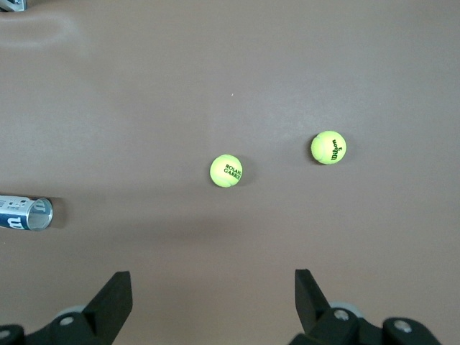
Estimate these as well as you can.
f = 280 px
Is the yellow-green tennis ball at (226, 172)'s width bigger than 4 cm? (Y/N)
Y
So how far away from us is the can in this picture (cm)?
61 cm
